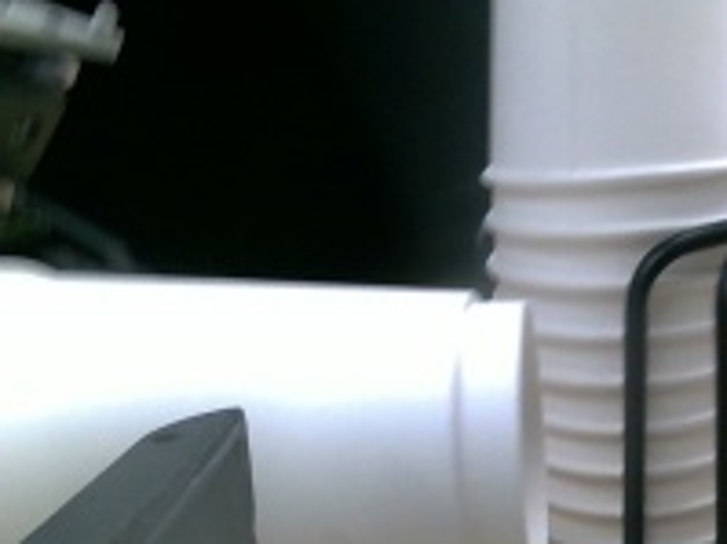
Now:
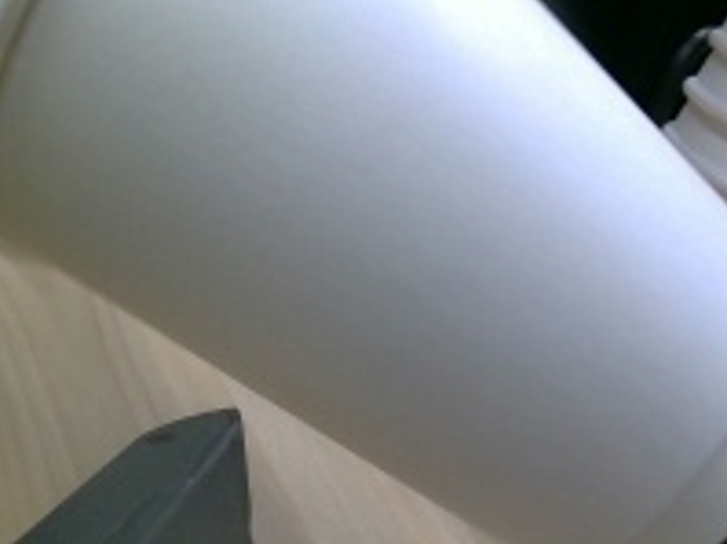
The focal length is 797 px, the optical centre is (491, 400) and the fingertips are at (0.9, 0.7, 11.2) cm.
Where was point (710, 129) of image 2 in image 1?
[517, 294]
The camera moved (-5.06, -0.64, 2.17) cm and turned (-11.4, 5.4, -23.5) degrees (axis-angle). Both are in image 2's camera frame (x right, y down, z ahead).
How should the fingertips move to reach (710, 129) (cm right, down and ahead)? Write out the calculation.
Same point in image 1: (517, 294)
Lens distortion: small
Without the rotation = (517, 294) rotated by (11.4, -5.4, 23.5) degrees = (518, 136)
Shift in x = 518 − 710 = -192 px
Pixels from centre = 518 − 491 = 27 px
Depth = (focal length × move right − pixels from centre × move ahead) ÷ shift = (797 × (-5.06) − 27 × 2.17) ÷ (-192) = (-4032.82 − 58.59) ÷ (-192) = -4091.41 ÷ (-192) = 21.3 cm
Right of the camera = (x − centre x) × depth ÷ focal length = (710 − 491) × 21.3 ÷ 797 = 5.9 cm
Down from the camera = (y − centre y) × depth ÷ focal length = (129 − 400) × 21.3 ÷ 797 = -7.2 cm
From the fingertips = (right, down, depth) − fingertips = (5.9, -7.2, 21.3) − (0.9, 0.7, 11.2) = (5.0, -7.9, 10.1) cm
Between the fingers? no
